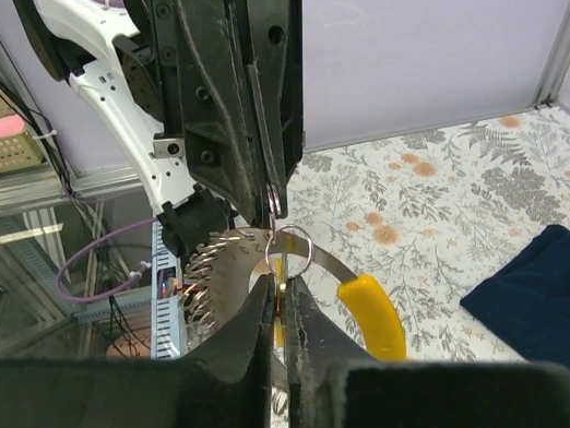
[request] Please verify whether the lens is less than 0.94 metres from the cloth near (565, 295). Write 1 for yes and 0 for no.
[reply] 1
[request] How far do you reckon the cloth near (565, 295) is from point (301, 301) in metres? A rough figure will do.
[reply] 0.56 metres
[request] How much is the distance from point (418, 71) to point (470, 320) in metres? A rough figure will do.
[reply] 0.51 metres
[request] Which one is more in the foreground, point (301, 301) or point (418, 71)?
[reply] point (301, 301)
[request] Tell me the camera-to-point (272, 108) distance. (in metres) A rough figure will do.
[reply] 0.17 metres
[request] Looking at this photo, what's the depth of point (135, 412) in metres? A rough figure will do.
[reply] 0.03 metres
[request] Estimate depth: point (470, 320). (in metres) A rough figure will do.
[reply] 0.56 metres
